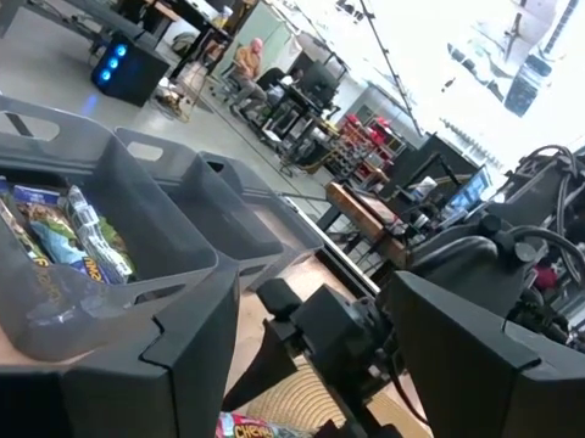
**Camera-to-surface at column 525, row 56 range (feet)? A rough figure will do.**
13 feet

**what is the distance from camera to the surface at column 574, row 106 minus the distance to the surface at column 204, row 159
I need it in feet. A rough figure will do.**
11 feet

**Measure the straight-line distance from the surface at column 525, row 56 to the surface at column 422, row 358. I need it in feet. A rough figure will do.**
16 feet

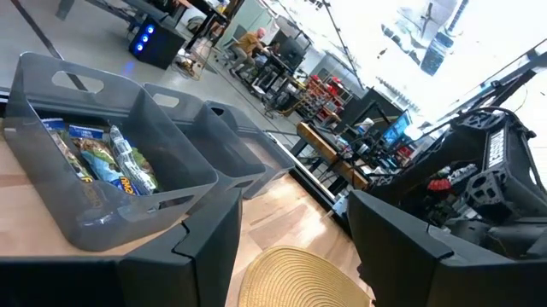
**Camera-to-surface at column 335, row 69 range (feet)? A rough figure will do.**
15 feet

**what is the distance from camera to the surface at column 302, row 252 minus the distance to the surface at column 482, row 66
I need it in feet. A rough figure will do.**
-11 feet

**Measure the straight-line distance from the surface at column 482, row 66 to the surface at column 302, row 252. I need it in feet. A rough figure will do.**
15 feet

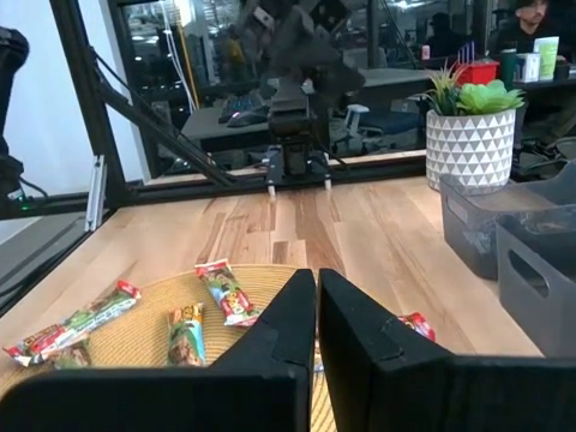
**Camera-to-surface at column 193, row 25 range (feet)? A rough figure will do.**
11 feet

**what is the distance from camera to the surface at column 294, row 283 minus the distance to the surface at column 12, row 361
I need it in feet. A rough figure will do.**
-1 foot

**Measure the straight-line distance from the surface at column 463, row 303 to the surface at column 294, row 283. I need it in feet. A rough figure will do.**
1 foot

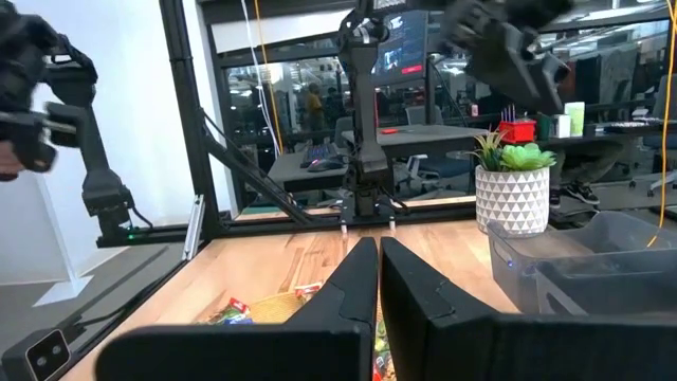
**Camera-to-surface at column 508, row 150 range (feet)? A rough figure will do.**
2 feet

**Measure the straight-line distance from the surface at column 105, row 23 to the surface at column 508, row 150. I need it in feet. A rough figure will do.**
12 feet

